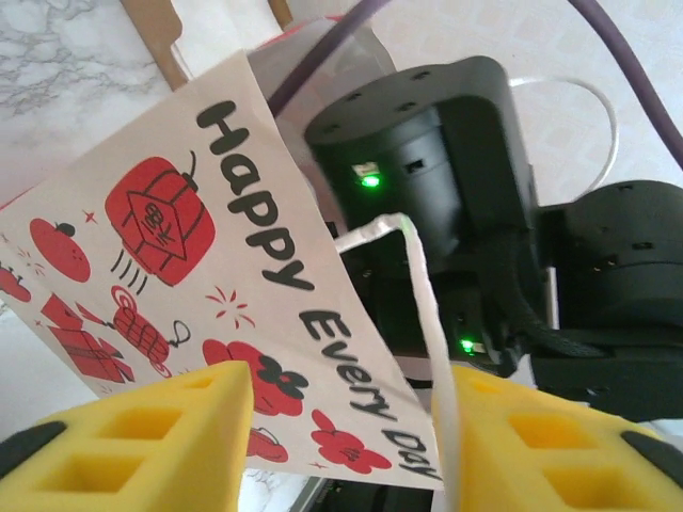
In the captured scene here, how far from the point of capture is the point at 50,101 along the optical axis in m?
0.323

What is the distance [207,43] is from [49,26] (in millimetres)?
144

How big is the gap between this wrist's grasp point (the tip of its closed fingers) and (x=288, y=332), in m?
0.064

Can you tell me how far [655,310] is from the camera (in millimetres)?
126

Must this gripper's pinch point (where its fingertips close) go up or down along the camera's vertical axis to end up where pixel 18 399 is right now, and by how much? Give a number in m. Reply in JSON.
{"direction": "down", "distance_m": 0.065}

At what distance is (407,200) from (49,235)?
0.534 ft

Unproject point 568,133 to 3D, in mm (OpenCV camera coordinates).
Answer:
(280, -148, 509)

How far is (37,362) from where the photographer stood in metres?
0.282

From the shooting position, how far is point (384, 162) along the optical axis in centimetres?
12.5

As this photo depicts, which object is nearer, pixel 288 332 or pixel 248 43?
pixel 288 332

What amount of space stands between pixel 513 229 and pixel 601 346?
46mm

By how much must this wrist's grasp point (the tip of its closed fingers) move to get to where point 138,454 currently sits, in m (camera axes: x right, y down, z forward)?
(-0.029, -0.002, -0.038)

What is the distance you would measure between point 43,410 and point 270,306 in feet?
0.765

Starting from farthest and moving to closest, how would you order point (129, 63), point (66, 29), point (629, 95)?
1. point (629, 95)
2. point (129, 63)
3. point (66, 29)

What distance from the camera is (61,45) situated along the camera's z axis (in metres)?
0.339

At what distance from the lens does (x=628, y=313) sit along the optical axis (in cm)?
12.9

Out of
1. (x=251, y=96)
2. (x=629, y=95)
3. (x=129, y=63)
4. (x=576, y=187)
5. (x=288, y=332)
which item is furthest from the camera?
(x=576, y=187)

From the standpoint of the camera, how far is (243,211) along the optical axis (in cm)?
13.4

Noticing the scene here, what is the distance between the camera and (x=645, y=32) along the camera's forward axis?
1.450 feet

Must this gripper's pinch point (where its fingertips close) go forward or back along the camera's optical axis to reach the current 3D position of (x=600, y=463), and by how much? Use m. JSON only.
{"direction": "back", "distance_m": 0.039}

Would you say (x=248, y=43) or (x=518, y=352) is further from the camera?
(x=248, y=43)

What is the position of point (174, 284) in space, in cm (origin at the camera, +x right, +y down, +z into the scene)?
(-6.7, 1.2, 16.8)

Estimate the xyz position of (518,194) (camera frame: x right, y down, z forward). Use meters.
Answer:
(0.056, -0.019, 0.130)

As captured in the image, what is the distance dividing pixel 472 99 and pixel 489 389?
7.9 centimetres

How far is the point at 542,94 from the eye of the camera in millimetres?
506

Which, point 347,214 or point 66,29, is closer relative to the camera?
point 347,214
